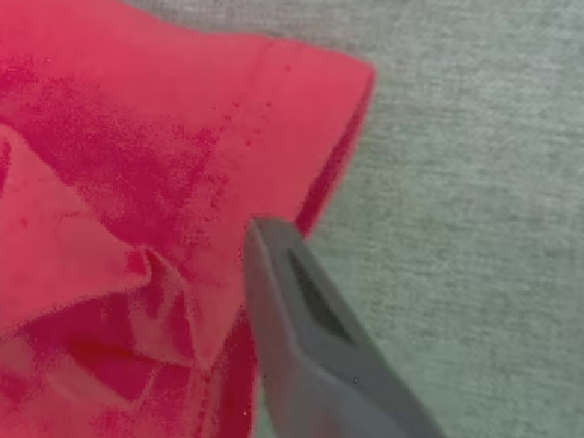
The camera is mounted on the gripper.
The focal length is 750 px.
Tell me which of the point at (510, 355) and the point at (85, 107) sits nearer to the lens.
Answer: the point at (85, 107)
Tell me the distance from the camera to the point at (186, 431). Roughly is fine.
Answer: 0.13 m
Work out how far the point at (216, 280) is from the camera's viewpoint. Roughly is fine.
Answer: 0.13 m
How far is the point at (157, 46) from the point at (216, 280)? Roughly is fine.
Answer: 0.04 m
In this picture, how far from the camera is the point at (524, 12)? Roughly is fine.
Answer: 0.14 m
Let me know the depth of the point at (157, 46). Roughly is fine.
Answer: 0.13 m
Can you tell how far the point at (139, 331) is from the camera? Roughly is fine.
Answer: 0.13 m
